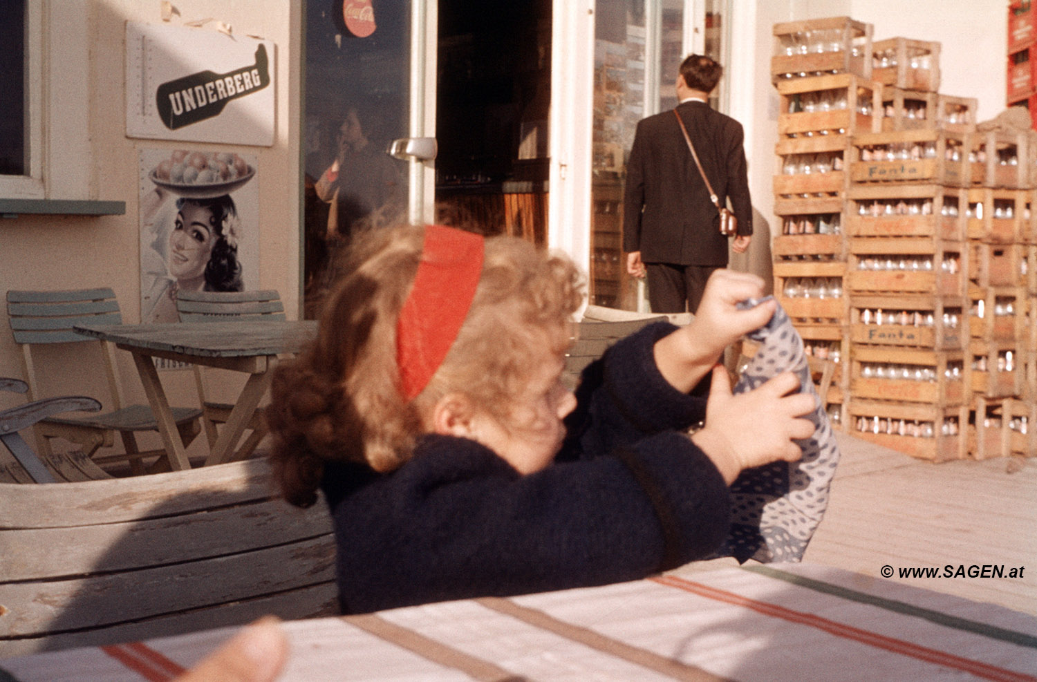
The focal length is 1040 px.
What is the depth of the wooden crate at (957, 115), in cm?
728.5
